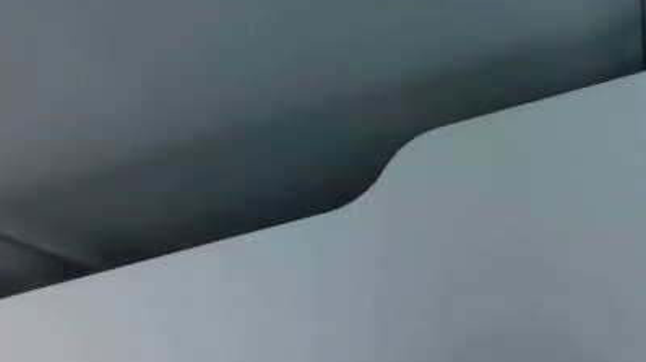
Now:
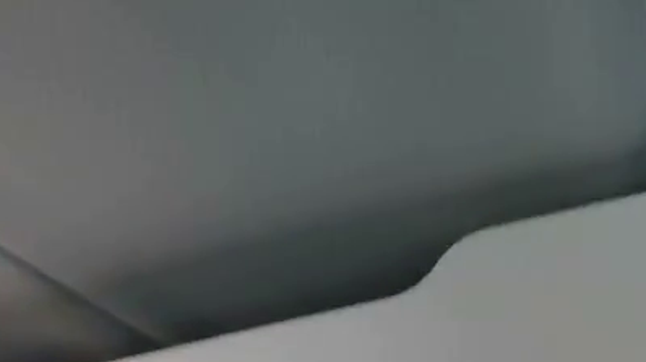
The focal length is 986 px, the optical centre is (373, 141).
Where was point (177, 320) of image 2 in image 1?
[90, 241]
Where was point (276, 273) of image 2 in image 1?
[197, 186]
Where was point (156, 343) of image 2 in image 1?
[70, 265]
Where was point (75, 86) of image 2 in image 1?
out of view
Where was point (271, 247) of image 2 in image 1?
[187, 159]
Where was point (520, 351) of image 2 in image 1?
[479, 270]
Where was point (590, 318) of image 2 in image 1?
[558, 229]
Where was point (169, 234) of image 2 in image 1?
[62, 151]
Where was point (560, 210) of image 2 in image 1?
[521, 101]
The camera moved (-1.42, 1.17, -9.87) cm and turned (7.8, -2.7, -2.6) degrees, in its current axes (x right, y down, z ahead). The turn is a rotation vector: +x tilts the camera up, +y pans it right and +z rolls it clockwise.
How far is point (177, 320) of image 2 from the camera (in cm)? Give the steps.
Match in image 1: (90, 241)
Lens distortion: small
Without the rotation = (90, 241) rotated by (-7.8, 2.7, 2.6) degrees = (127, 365)
Disparity in x = 127 - 177 = -50 px
Pixels from centre = 127 - 373 = -246 px
Depth = (focal length * move right - pixels from centre * move ahead) / disparity = (986 * (-1.42) - (-246) * (-9.87)) / (-50) = (-1400.12 - 2428.02) / (-50) = -3828.14 / (-50) = 76.6 cm
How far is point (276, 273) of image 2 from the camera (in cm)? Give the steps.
Match in image 1: (197, 186)
Lens distortion: small
Without the rotation = (197, 186) rotated by (-7.8, 2.7, 2.6) degrees = (237, 314)
Disparity in y = 314 - 273 = 41 px
Pixels from centre = 314 - 141 = 173 px
Depth = (focal length * move down - pixels from centre * move ahead) / disparity = (986 * 1.17 - 173 * (-9.87)) / 41 = (1153.62 - (-1707.51)) / 41 = 2861.13 / 41 = 69.8 cm
